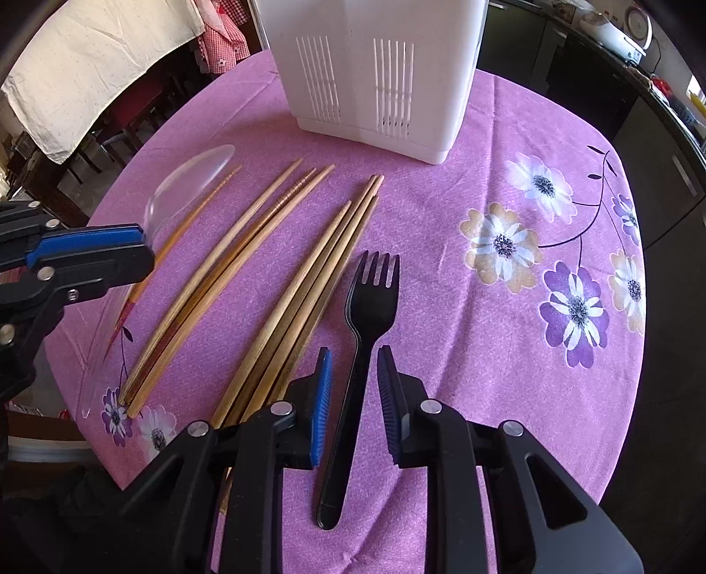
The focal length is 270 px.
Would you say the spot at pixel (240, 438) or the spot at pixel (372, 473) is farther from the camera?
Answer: The spot at pixel (372, 473).
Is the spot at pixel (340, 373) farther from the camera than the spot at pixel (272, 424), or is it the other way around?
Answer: The spot at pixel (340, 373).
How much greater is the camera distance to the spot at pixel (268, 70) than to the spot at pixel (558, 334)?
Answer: About 0.140 meters.
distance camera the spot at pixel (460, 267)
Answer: About 0.155 meters.
